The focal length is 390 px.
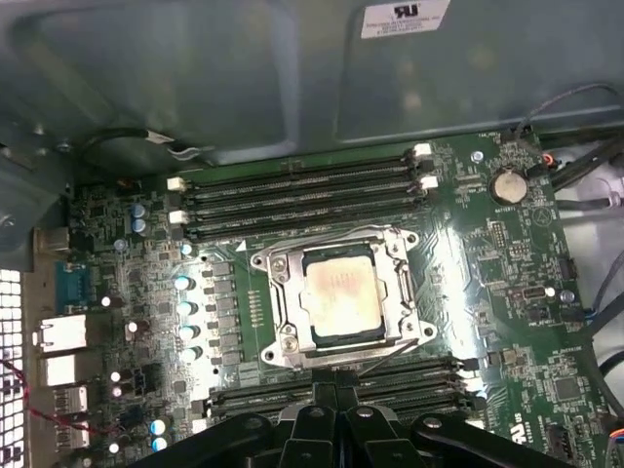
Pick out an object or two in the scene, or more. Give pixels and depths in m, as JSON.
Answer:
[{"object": "green motherboard", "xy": [507, 283], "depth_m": 0.237}, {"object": "small flat square cpu", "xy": [338, 295], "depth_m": 0.226}]

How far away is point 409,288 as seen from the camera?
0.230m

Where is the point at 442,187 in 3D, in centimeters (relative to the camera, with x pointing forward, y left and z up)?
(24.7, -8.3, 3.3)

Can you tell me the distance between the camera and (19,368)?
18.7 cm

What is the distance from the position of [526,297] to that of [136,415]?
24.0 cm

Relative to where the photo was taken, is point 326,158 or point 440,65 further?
point 326,158

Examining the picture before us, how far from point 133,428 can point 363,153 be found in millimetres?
213

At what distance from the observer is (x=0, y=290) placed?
7.24 inches

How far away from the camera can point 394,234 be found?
238 mm

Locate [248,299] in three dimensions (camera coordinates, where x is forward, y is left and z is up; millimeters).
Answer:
(234, 39, -37)

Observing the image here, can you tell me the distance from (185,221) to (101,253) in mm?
61

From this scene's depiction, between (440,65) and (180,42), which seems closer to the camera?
(180,42)

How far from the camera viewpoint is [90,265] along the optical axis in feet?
0.776

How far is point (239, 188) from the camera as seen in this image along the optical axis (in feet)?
0.801

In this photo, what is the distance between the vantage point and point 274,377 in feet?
0.740

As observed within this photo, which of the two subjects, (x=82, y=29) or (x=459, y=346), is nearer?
(x=82, y=29)

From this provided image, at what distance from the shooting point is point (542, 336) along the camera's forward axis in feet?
0.759

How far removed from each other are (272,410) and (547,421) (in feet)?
0.526
